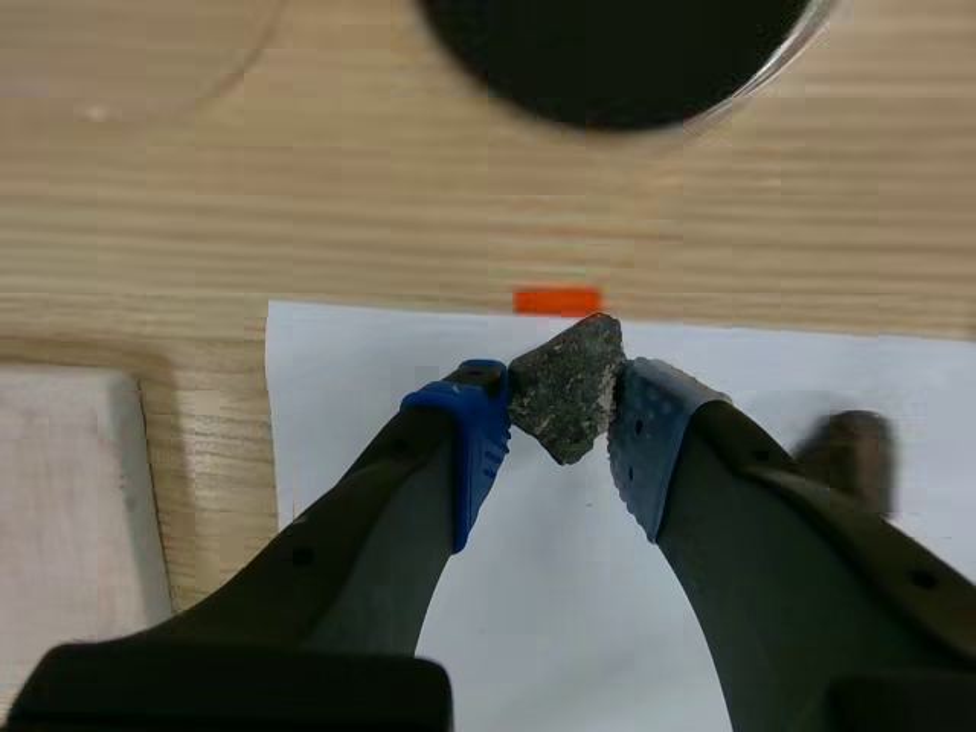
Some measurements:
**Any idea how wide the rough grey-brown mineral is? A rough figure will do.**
22 millimeters

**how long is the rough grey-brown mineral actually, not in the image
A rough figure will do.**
33 millimeters

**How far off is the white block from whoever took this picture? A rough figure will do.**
144 millimeters

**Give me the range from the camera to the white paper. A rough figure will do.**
161 millimeters

